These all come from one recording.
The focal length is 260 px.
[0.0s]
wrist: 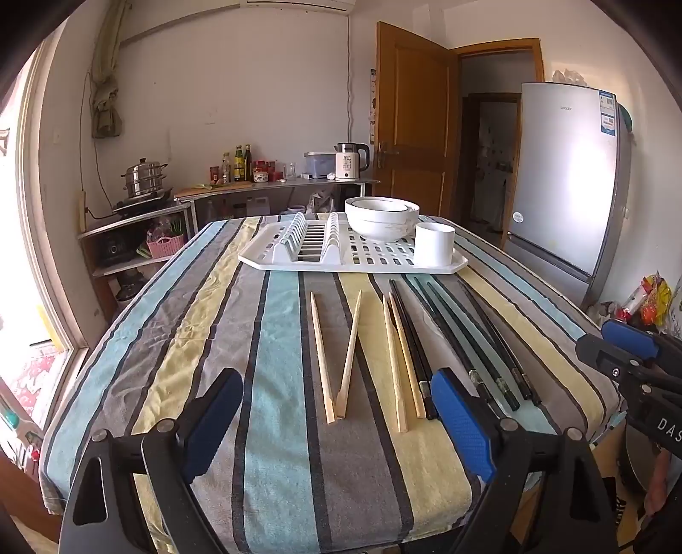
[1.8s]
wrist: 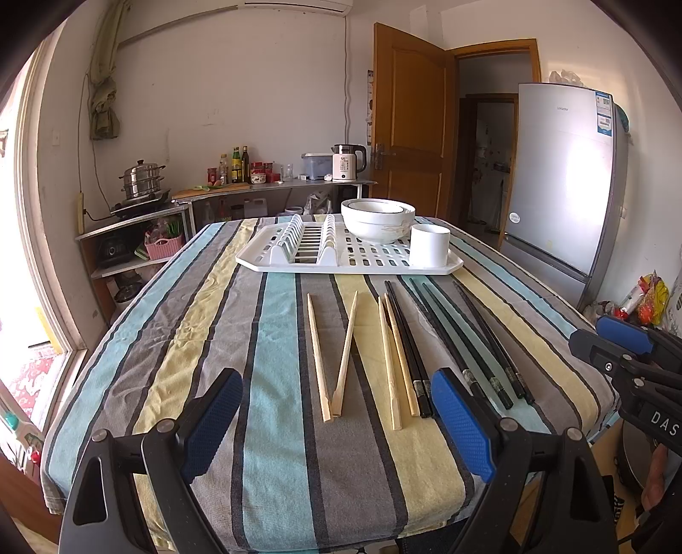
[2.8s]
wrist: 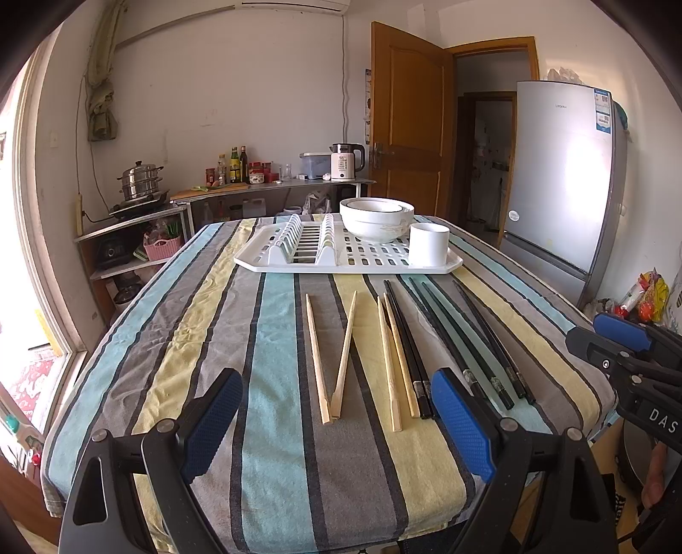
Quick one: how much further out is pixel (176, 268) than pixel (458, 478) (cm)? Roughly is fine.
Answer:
29 centimetres
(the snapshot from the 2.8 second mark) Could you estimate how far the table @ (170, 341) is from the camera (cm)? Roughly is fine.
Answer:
25 centimetres
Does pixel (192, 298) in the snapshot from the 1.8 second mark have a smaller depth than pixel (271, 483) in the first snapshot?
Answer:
no
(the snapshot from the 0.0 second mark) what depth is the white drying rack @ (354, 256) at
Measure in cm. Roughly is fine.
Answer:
45 centimetres
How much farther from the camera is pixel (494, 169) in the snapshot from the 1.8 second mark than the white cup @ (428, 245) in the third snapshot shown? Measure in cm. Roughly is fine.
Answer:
274 centimetres
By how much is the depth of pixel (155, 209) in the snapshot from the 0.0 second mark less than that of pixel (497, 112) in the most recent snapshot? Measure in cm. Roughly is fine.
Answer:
120 centimetres
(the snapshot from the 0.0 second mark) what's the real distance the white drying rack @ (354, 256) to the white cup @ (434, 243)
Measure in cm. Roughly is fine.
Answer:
14 centimetres
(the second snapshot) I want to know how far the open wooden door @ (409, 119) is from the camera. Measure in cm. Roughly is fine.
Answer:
147 centimetres
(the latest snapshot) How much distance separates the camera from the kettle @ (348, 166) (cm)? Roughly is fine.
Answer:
142 centimetres
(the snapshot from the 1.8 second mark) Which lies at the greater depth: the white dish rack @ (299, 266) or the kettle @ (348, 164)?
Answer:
the kettle
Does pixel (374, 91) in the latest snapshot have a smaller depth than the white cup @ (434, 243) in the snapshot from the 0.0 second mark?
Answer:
no
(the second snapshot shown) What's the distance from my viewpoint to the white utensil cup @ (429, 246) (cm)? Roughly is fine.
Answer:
40 centimetres
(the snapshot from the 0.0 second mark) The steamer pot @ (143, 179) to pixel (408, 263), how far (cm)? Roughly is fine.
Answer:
149 centimetres
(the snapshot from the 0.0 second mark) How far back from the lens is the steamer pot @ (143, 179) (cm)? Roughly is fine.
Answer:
105 centimetres
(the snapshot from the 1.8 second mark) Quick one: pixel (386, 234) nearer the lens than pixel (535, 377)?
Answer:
no
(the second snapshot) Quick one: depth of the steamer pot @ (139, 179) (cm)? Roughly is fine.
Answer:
104 centimetres
